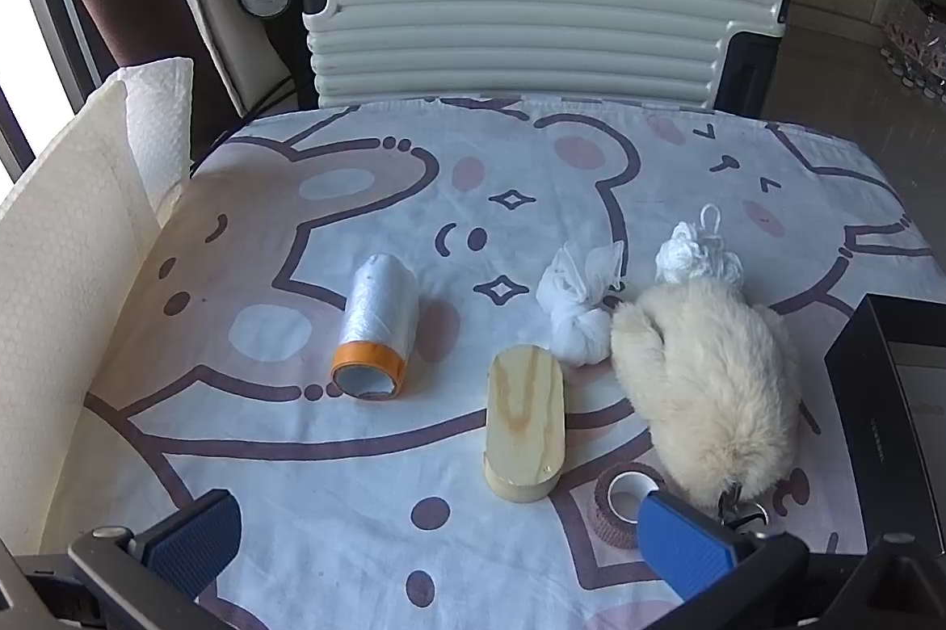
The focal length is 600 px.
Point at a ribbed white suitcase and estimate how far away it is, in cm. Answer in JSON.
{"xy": [522, 1], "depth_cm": 48.4}
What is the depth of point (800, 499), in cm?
31.1
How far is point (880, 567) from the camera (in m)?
0.071
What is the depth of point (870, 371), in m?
0.306
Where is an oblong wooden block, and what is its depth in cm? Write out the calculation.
Location: (523, 425)
Opposite edges: (486, 421), (565, 426)
Size in pixels = sqrt((565 - 486)**2 + (426 - 421)**2) = 79 px
Actual size ~ 4.5 cm
Distance = focal length * actual size / size in pixels = 600 * 4.5 / 79 = 34.2 cm
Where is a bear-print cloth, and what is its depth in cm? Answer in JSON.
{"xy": [360, 186], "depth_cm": 50.5}
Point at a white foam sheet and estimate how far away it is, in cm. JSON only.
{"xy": [13, 291], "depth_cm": 30.9}
